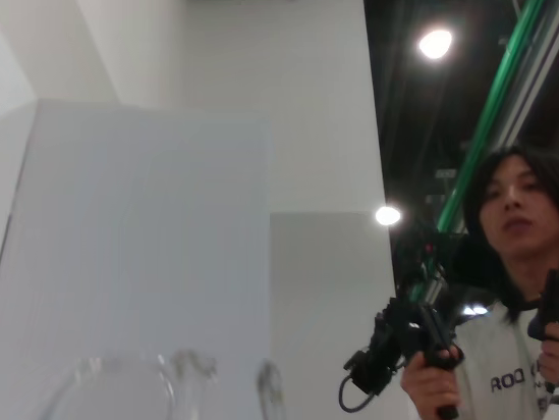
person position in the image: column 514, row 304
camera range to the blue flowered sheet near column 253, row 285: no blue flowered sheet in view
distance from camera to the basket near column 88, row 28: basket not found
